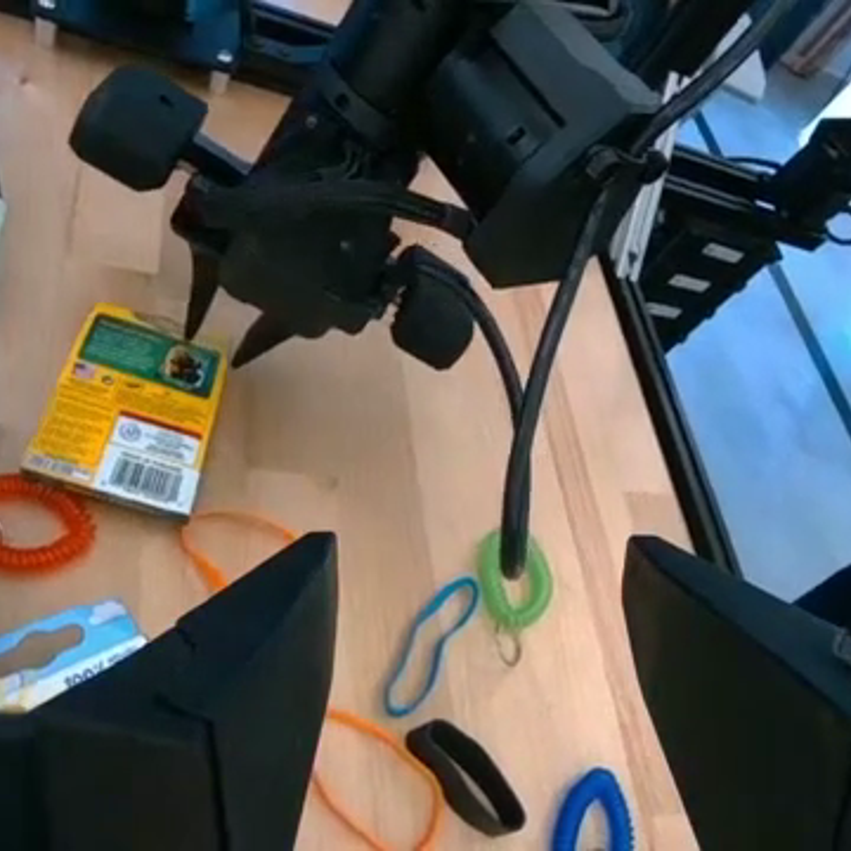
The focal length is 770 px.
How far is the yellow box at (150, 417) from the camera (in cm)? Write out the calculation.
Physical span ≈ 6.9 cm
Endpoints: (57, 383), (208, 438)
Apparent span = sqrt((208 - 57)^2 + (438 - 383)^2) = 161 px
Depth = focal length * physical span / apparent span = 770 * 6.9 / 161 = 33.0 cm
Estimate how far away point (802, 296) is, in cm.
235.3
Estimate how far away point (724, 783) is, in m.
0.08
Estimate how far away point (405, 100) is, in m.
0.28
